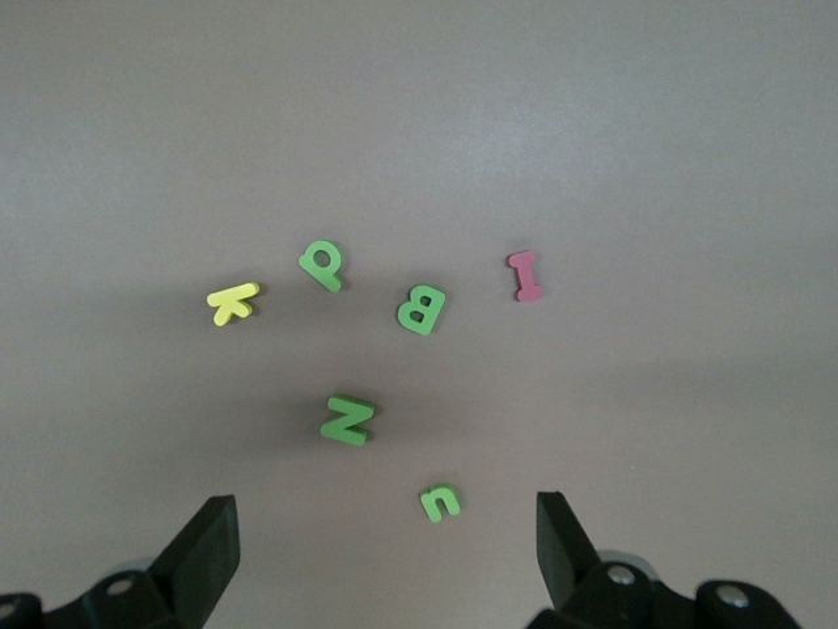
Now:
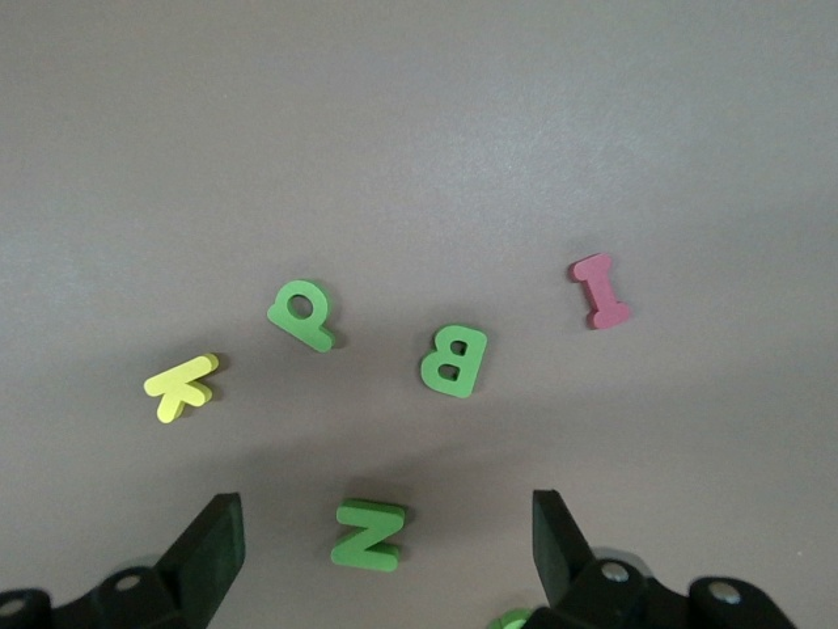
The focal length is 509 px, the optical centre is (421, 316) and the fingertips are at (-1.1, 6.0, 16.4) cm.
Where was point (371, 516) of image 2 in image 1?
[351, 406]
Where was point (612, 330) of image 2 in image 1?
[529, 304]
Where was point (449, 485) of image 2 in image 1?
[407, 394]
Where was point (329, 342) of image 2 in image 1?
[338, 285]
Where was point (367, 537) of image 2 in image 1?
[346, 421]
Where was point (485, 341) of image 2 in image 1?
[443, 299]
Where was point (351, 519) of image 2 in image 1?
[337, 407]
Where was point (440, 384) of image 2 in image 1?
[410, 324]
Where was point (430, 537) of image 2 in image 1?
[389, 427]
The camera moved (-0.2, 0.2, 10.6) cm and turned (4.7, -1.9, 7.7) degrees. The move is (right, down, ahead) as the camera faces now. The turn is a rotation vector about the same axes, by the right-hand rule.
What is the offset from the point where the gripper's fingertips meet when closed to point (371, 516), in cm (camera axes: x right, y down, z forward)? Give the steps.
Same point in image 1: (351, 406)
Lens distortion: small
Without the rotation = (351, 406) rotated by (-4.7, 1.9, -7.7) degrees = (383, 457)
Disparity in y = 457 − 516 = -59 px
Pixels from centre = 457 − 316 = 141 px
Depth = (focal length × move down − pixels from centre × move ahead) ÷ disparity = (509 × 0.2 − 141 × 10.6) ÷ (-59) = (101.8 − 1494.6) ÷ (-59) = -1392.8 ÷ (-59) = 23.6 cm
Right of the camera = (x − centre x) × depth ÷ focal length = (371 − 421) × 23.6 ÷ 509 = -2.3 cm
Down from the camera = (y − centre y) × depth ÷ focal length = (516 − 316) × 23.6 ÷ 509 = 9.3 cm
From the fingertips = (right, down, depth) − fingertips = (-2.3, 9.3, 23.6) − (-1.1, 6.0, 16.4) = (-1.2, 3.3, 7.2) cm
Between the fingers? no
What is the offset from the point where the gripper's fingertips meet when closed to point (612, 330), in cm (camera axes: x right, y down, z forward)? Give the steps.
Same point in image 1: (529, 304)
Lens distortion: small
Without the rotation = (529, 304) rotated by (-4.7, 1.9, -7.7) degrees = (547, 330)
Disparity in x = 547 − 612 = -65 px
Pixels from centre = 547 − 421 = 126 px
Depth = (focal length × move right − pixels from centre × move ahead) ÷ disparity = (509 × (-0.2) − 126 × 10.6) ÷ (-65) = (-101.8 − 1335.6) ÷ (-65) = -1437.4 ÷ (-65) = 22.1 cm
Right of the camera = (x − centre x) × depth ÷ focal length = (612 − 421) × 22.1 ÷ 509 = 8.3 cm
Down from the camera = (y − centre y) × depth ÷ focal length = (330 − 316) × 22.1 ÷ 509 = 0.6 cm
From the fingertips = (right, down, depth) − fingertips = (8.3, 0.6, 22.1) − (-1.1, 6.0, 16.4) = (9.4, -5.4, 5.7) cm
Between the fingers? no
